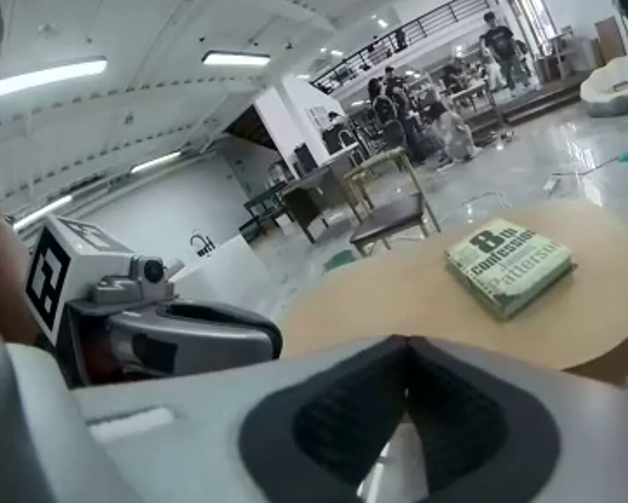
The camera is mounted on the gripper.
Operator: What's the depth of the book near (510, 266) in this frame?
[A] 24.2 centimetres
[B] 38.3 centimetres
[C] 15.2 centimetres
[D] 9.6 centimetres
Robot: B
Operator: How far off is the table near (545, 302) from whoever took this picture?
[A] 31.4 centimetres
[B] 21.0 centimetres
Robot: A
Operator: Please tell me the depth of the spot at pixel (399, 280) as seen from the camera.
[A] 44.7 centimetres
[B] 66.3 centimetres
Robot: B
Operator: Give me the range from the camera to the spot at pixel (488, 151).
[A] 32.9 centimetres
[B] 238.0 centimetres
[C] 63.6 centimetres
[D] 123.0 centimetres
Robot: B
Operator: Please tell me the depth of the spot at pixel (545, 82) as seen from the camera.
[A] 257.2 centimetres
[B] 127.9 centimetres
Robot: A
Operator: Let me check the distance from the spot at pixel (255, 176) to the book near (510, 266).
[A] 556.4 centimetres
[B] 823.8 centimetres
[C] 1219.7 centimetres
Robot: A
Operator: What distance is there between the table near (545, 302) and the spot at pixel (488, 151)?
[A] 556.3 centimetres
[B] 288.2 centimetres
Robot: B
